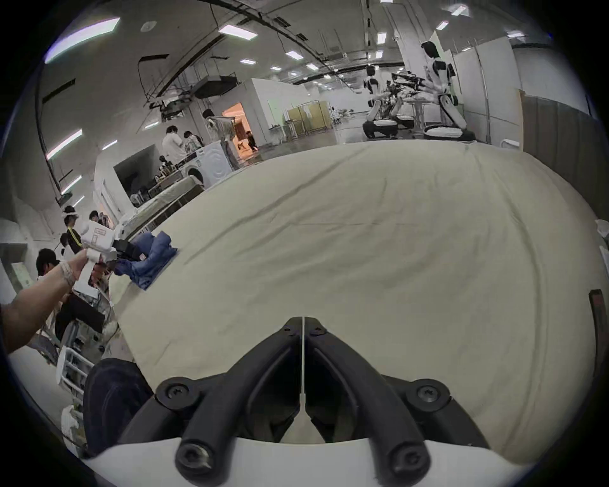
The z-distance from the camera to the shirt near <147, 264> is 35 centimeters.
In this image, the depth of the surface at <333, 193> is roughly 40 centimeters.
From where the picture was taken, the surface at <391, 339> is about 14 centimeters away.
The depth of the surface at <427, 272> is 17 centimeters.
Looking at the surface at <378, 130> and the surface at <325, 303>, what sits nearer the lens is the surface at <325, 303>.
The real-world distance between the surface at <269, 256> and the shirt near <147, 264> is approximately 36 centimeters.
